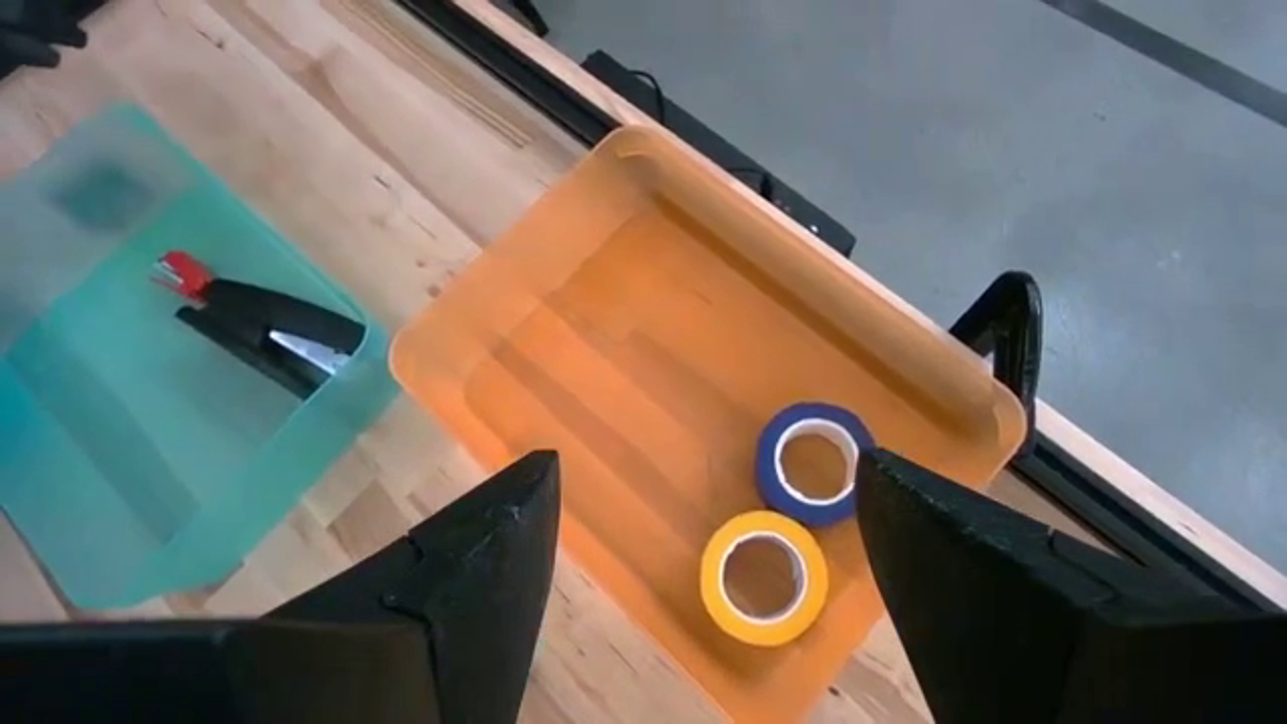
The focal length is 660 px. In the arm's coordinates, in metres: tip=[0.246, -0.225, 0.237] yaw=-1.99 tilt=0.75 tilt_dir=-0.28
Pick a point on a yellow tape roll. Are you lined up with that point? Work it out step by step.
Yellow tape roll: pixel (757, 525)
Spot straight below the gripper: (736, 575)
Offset right in the picture ≈ 0.012 m
Offset up in the picture ≈ 0.022 m
Picture right, in the arm's axes = (cos(yaw), sin(yaw)) = (cos(-1.99), sin(-1.99)) = (-0.407, -0.913)
Picture up, in the arm's axes = (-sin(yaw), cos(yaw)) = (0.913, -0.407)
Move = offset right * picture right + offset up * picture up = 0.012 * (-0.407, -0.913) + 0.022 * (0.913, -0.407) = (0.015, -0.020) m
Target = tip + move = (0.246, -0.225) + (0.015, -0.020) = (0.261, -0.245) m
Length of the move = sqrt(0.015^2 + (-0.020)^2) = 0.025 m
Lined up (within 0.02 m)? 0.025 >= 0.02, so no
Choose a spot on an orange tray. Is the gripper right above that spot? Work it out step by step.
Orange tray: pixel (650, 318)
Spot straight below the gripper: (736, 575)
Offset right in the picture ≈ -0.044 m
Offset up in the picture ≈ 0.145 m
Picture right, in the arm's axes = (cos(yaw), sin(yaw)) = (cos(-1.99), sin(-1.99)) = (-0.407, -0.913)
Picture up, in the arm's axes = (-sin(yaw), cos(yaw)) = (0.913, -0.407)
Move = offset right * picture right + offset up * picture up = -0.044 * (-0.407, -0.913) + 0.145 * (0.913, -0.407) = (0.150, -0.019) m
Target = tip + move = (0.246, -0.225) + (0.150, -0.019) = (0.396, -0.244) m
Length of the move = sqrt(0.150^2 + (-0.019)^2) = 0.151 m
Lined up (within 0.02 m)? 0.151 >= 0.02, so no
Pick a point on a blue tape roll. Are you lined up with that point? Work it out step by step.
Blue tape roll: pixel (811, 419)
Spot straight below the gripper: (736, 575)
Offset right in the picture ≈ 0.042 m
Offset up in the picture ≈ 0.075 m
Picture right, in the arm's axes = (cos(yaw), sin(yaw)) = (cos(-1.99), sin(-1.99)) = (-0.407, -0.913)
Picture up, in the arm's axes = (-sin(yaw), cos(yaw)) = (0.913, -0.407)
Move = offset right * picture right + offset up * picture up = 0.042 * (-0.407, -0.913) + 0.075 * (0.913, -0.407) = (0.051, -0.069) m
Target = tip + move = (0.246, -0.225) + (0.051, -0.069) = (0.297, -0.294) m
Length of the move = sqrt(0.051^2 + (-0.069)^2) = 0.086 m
Lined up (within 0.02 m)? 0.086 >= 0.02, so no
